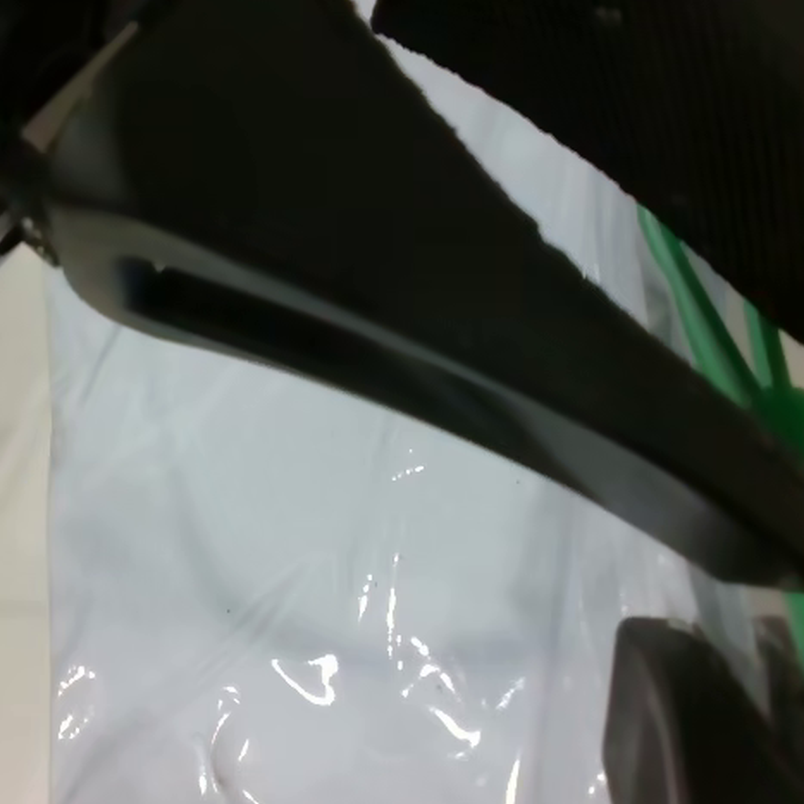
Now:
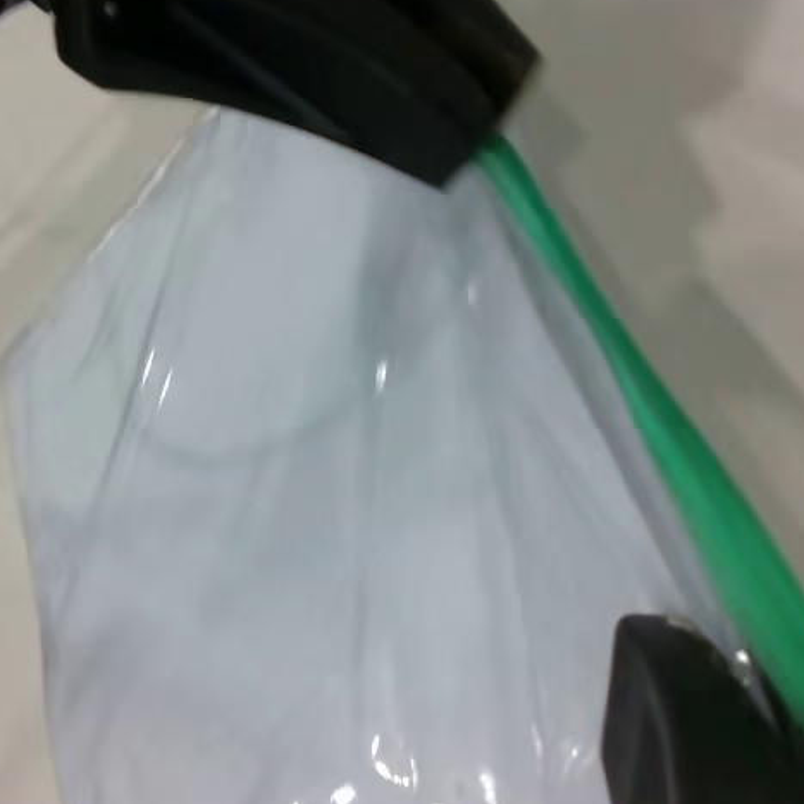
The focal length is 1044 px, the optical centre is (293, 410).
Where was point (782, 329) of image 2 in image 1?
out of view
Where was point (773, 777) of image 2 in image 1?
on the gripper
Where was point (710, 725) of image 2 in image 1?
on the gripper
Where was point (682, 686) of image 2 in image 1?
on the gripper
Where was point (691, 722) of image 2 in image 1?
on the gripper
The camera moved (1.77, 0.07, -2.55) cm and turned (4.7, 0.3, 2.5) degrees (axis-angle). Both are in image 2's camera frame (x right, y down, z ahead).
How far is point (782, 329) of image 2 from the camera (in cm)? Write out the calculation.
Same point in image 1: out of view, so can't triangulate
Estimated depth ≈ 17.7 cm
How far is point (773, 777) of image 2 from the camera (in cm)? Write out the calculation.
Same point in image 1: it moves with the camera, so can't triangulate
Estimated depth ≈ 9.1 cm
